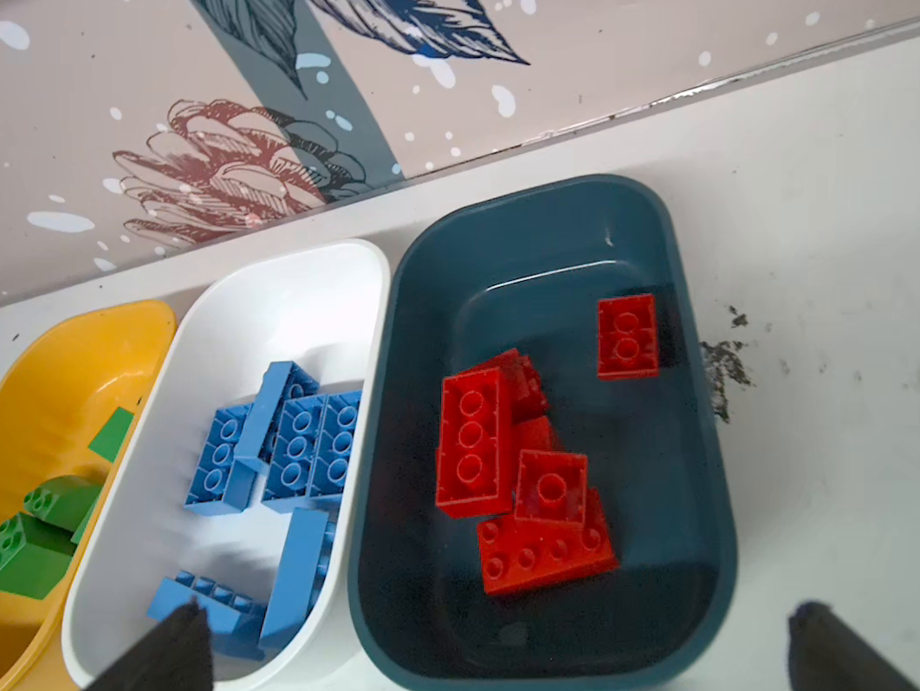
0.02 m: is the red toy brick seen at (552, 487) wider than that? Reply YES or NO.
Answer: YES
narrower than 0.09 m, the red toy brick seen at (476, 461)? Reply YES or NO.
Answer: YES
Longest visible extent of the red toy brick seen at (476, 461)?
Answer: 0.068 m.
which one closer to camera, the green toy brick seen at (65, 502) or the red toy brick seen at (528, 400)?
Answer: The red toy brick is the nearer one.
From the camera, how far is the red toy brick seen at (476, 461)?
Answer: 0.279 m from the camera.
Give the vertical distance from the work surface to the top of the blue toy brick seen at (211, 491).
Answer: It reaches 0.026 m.
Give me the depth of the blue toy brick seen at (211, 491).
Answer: Estimated at 0.366 m.
